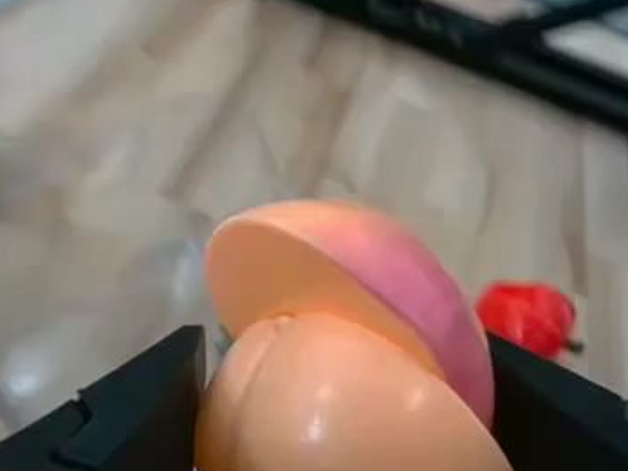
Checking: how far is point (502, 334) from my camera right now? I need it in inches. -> Roughly 13.8 in from the viewpoint.
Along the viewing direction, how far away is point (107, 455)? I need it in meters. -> The camera is 0.059 m from point (107, 455).
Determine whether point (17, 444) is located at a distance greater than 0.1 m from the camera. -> No.
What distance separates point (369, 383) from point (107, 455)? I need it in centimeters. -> About 3.5 cm.
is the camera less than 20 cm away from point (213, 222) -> No.
